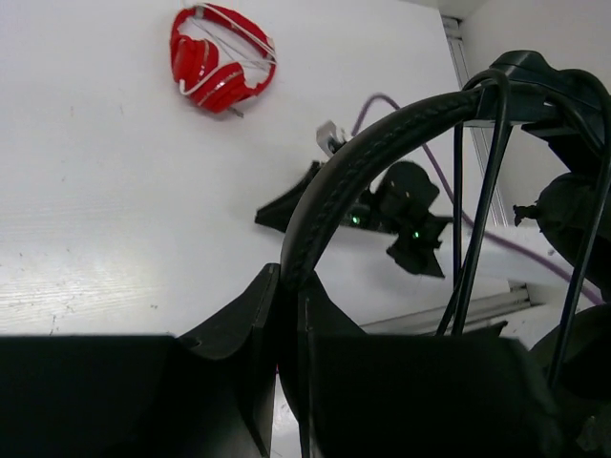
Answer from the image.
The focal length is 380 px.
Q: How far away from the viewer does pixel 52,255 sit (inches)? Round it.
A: 19 inches
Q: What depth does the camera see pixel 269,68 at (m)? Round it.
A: 0.66 metres
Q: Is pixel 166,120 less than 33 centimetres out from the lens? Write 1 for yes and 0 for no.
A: 0
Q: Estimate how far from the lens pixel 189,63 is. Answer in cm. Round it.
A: 54 centimetres
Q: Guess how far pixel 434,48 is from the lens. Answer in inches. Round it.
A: 34 inches
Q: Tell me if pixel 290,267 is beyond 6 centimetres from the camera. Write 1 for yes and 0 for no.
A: 1
